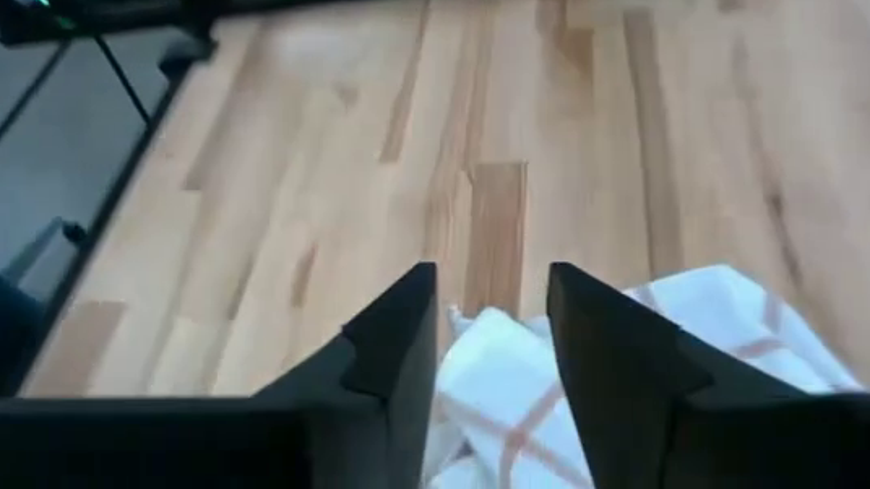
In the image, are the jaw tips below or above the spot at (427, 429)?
above
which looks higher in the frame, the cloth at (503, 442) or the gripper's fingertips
the gripper's fingertips
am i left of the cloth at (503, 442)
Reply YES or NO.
YES
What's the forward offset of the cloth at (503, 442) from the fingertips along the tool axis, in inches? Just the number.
3.9
